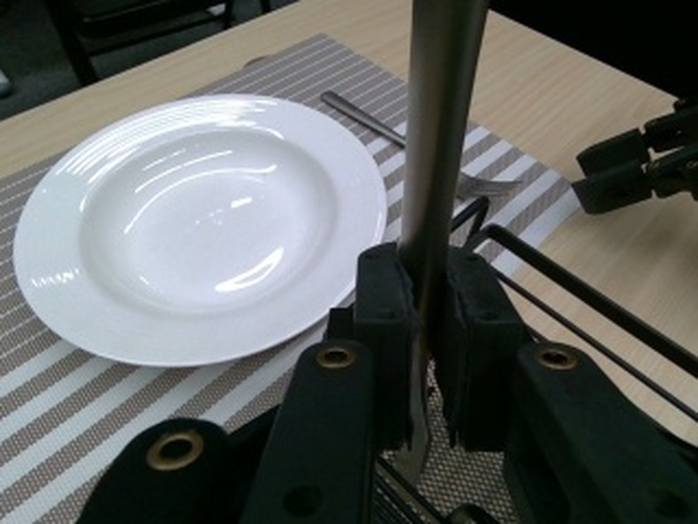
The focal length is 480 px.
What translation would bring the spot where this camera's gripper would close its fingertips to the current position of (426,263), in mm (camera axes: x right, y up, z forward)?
(-2, 7, -22)

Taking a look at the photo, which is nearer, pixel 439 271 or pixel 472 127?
pixel 439 271

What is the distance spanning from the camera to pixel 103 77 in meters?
1.480

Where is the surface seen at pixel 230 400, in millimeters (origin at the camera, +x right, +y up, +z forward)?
(-62, -72, 251)

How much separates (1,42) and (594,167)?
1.924 metres

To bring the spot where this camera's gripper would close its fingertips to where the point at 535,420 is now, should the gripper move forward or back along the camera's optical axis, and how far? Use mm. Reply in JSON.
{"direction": "back", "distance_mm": 49}

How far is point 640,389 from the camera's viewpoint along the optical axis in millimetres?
250

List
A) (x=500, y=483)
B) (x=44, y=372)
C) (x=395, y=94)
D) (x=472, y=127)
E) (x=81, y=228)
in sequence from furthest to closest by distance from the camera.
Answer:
(x=395, y=94) > (x=472, y=127) > (x=81, y=228) > (x=44, y=372) > (x=500, y=483)

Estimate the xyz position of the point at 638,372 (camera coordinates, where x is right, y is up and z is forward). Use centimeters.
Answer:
(15.9, -6.1, 24.9)

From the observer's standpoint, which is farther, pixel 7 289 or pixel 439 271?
pixel 7 289

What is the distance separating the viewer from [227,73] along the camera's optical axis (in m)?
0.429

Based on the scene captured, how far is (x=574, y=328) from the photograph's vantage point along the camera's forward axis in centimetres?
26.2

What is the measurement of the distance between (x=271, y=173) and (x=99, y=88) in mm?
197

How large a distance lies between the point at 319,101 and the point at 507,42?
0.211 metres

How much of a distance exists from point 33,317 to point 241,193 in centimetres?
14.1

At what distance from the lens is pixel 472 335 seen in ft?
0.249

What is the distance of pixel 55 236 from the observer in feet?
0.909

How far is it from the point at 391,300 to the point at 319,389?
0.024 metres

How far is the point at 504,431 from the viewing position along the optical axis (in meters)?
0.080

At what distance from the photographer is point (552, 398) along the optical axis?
6.1 centimetres

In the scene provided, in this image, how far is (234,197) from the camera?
0.327 metres

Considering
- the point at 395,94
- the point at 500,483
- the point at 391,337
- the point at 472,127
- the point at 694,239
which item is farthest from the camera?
the point at 395,94

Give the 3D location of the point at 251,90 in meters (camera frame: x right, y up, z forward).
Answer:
(-0.083, 0.147, 0.412)

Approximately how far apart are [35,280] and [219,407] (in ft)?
0.381

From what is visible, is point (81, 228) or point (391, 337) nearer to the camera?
point (391, 337)

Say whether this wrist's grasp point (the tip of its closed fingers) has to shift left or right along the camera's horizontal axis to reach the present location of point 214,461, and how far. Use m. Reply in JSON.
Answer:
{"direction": "left", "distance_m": 0.033}

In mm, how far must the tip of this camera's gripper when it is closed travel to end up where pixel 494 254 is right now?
209
